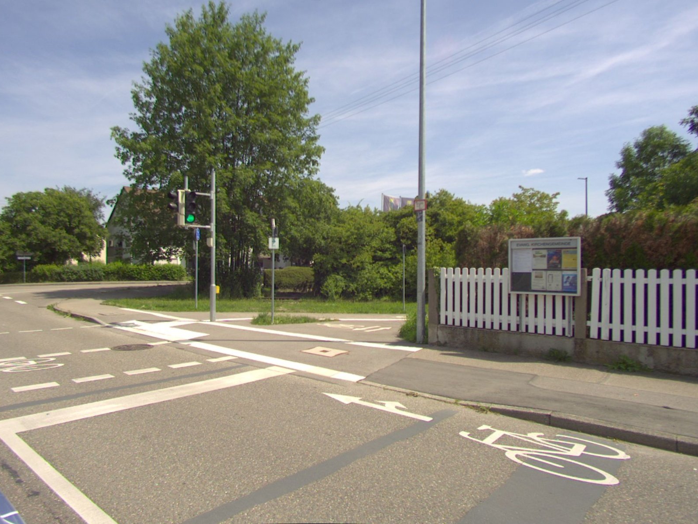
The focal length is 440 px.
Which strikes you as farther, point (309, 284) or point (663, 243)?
point (309, 284)

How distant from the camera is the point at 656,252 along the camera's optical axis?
6.42 meters

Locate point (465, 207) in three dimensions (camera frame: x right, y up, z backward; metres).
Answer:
(6.28, 2.89, -24.20)

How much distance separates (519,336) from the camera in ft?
23.6

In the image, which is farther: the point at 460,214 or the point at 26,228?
the point at 26,228

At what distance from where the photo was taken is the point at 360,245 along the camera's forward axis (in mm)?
24943

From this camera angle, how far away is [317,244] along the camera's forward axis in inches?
936

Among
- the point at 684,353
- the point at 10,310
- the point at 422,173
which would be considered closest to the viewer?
the point at 684,353

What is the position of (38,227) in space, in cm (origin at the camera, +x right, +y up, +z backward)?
(-3030, 325, -4042)

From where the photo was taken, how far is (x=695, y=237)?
6.20 metres

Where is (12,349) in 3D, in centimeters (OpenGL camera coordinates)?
(-626, -160, -770)

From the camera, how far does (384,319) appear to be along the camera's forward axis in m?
14.9

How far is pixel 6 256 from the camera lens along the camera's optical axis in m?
39.8

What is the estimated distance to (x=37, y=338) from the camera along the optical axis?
30.1ft

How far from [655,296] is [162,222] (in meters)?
20.2

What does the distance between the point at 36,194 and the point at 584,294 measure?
51315 mm

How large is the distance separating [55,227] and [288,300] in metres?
35.5

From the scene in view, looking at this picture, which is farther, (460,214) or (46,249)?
(46,249)

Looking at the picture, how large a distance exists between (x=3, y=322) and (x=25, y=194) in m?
39.3

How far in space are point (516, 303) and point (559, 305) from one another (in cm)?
62

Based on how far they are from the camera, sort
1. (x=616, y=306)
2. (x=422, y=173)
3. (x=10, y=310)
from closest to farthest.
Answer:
(x=616, y=306)
(x=422, y=173)
(x=10, y=310)

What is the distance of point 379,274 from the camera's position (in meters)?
23.3

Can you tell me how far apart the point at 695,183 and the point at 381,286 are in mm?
12646
